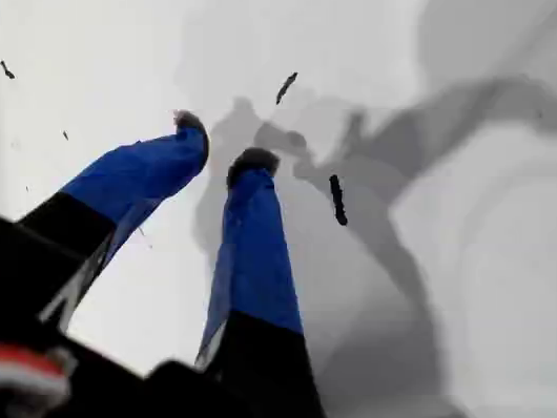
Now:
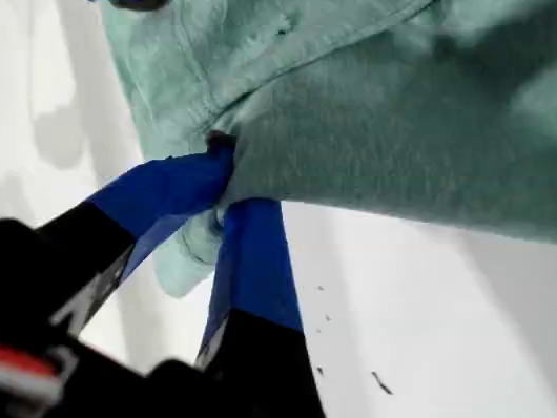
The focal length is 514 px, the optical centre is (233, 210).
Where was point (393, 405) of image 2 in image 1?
[18, 88]
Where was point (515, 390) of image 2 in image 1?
[107, 23]
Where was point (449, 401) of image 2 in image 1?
[60, 61]
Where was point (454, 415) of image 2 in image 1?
[64, 76]
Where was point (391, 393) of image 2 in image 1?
[16, 73]
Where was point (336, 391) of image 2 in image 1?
out of view
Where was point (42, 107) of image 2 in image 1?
out of view
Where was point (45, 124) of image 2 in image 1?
out of view
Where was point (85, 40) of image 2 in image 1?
out of view
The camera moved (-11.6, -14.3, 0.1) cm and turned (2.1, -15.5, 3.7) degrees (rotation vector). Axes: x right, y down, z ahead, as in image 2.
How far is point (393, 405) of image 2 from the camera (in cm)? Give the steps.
In image 1: (18, 88)
Lens distortion: small
Corrected for the turn = (18, 88) rotated by (-2.1, 15.5, -3.7) degrees = (163, 124)
Shift in y = 124 - 405 = -281 px
Pixels from centre = 124 - 210 = -86 px
Depth = (focal length × move down - pixels from centre × move ahead) / shift = (514 × (-14.3) - (-86) × 0.1) / (-281) = (-7350.2 - (-8.6)) / (-281) = -7341.6 / (-281) = 26.1 cm
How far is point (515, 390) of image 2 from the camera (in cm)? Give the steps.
In image 1: (107, 23)
Lens distortion: small
Corrected for the turn = (107, 23) rotated by (-2.1, 15.5, -3.7) degrees = (238, 53)
Shift in y = 53 - 390 = -337 px
Pixels from centre = 53 - 210 = -157 px
Depth = (focal length × move down - pixels from centre × move ahead) / shift = (514 × (-14.3) - (-157) × 0.1) / (-337) = (-7350.2 - (-15.7)) / (-337) = -7334.5 / (-337) = 21.8 cm
